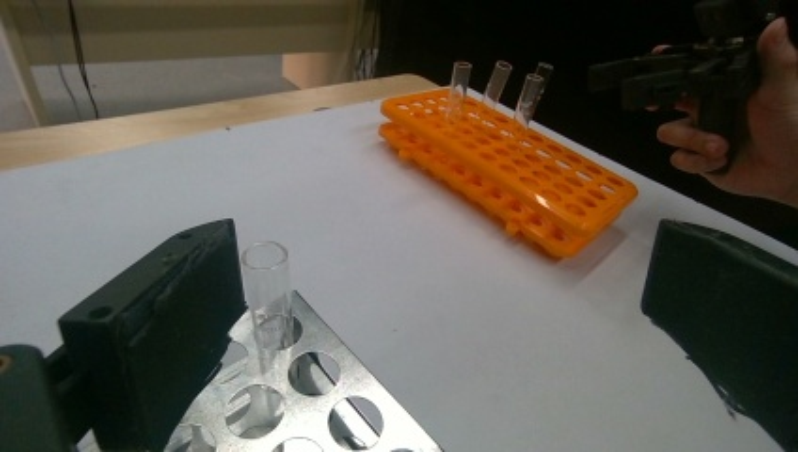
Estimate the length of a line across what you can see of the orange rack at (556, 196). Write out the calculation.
Real span ≈ 23.9 cm
Edges: (383, 105), (604, 226)
Apparent span = √((604 - 383)² + (226 - 105)²) = 252 px
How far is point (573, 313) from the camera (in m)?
0.304
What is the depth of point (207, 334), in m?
0.078
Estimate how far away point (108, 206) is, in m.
0.301
